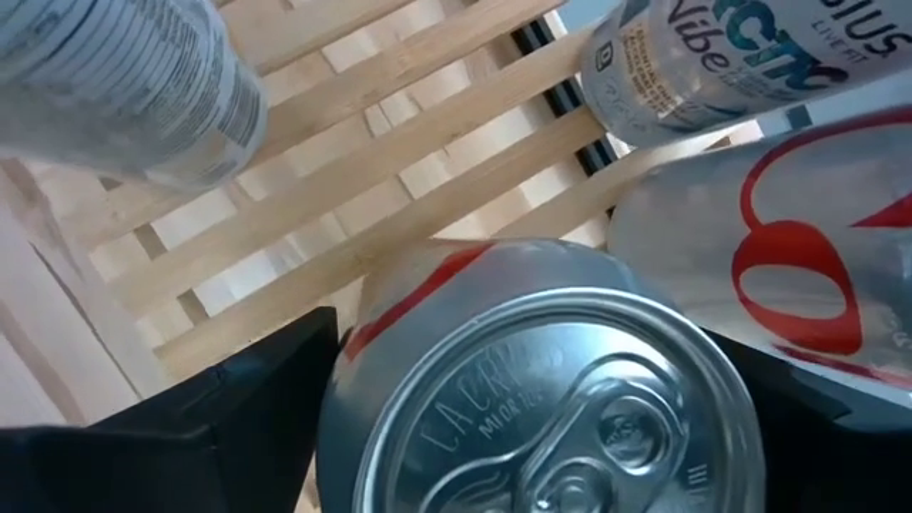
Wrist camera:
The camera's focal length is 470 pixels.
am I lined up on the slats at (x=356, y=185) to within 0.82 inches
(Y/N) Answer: N
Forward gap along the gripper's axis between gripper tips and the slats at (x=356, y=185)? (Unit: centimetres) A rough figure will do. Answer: Looks like 7 centimetres.
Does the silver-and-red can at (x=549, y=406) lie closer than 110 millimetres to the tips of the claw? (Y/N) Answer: Y
